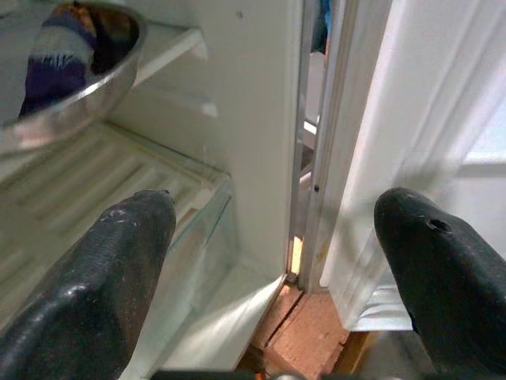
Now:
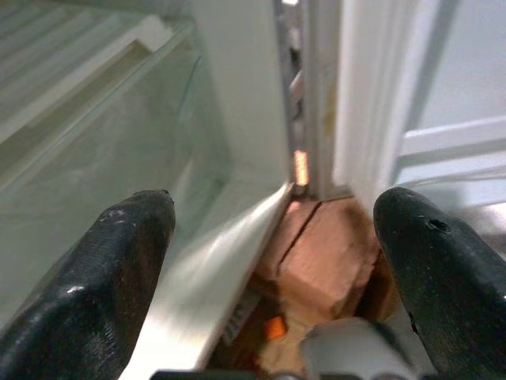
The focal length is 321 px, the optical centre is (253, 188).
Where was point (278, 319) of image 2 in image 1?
[259, 373]
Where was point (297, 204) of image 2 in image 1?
[287, 288]
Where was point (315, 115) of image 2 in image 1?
[311, 247]
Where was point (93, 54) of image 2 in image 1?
hidden
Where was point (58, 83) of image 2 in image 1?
hidden
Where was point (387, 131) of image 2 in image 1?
[357, 294]
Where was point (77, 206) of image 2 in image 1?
hidden
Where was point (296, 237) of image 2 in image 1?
[284, 318]
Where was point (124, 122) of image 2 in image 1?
[173, 253]
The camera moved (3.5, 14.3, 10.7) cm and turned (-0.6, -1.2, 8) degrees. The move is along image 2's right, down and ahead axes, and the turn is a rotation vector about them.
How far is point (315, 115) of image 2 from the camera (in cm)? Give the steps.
Match in image 1: (311, 247)
Lens distortion: small
Without the rotation = (311, 247) rotated by (0.6, 1.2, -8) degrees = (325, 235)
Parallax in y = 235 − 115 = 120 px
Pixels from centre = 235 − 188 = 47 px
Depth = (focal length × move down − pixels from centre × move ahead) / parallax = (321 × 14.3 − 47 × 10.7) / 120 = (4590.3 − 502.9) / 120 = 4087.4 / 120 = 34.1 cm
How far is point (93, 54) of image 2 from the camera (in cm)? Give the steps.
Match in image 1: hidden, so can't triangulate
Depth by eye ≈ 22.7 cm
